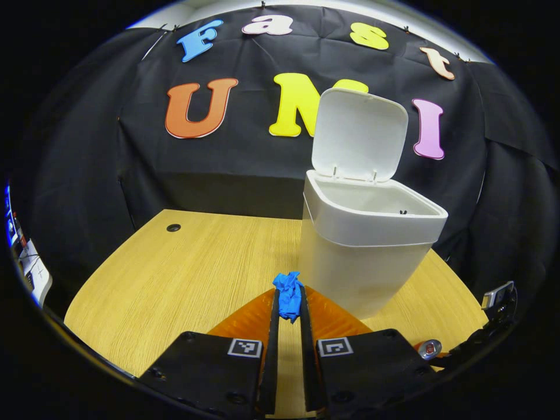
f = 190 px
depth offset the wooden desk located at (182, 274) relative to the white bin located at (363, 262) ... 18.3 cm
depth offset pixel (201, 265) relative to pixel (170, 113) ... -10.8 cm
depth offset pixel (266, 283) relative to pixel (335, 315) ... 29.9 cm
